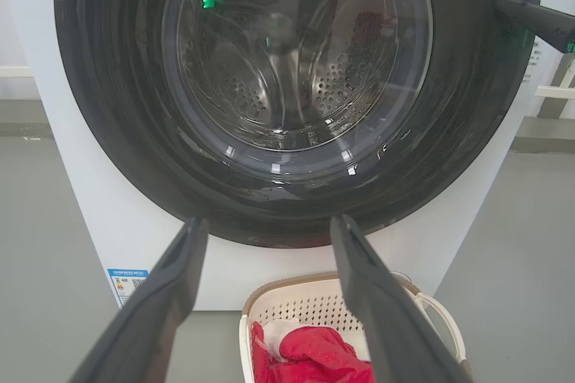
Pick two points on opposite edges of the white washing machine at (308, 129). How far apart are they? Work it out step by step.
Real size ≈ 57.4 cm
Endpoints: (52, 129), (517, 129)
Size in the image = 517 − 52 = 465 px
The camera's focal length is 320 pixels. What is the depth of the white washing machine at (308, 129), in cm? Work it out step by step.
Depth = focal length × real size ÷ size in the image = 320 × 57.4 ÷ 465 = 39.5 cm
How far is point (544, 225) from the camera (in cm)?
97.4
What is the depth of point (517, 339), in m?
0.627
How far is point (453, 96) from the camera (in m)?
0.370
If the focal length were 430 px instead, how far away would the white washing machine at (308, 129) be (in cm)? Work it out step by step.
Depth = focal length × real size ÷ size in the image = 430 × 57.4 ÷ 465 = 53.1 cm
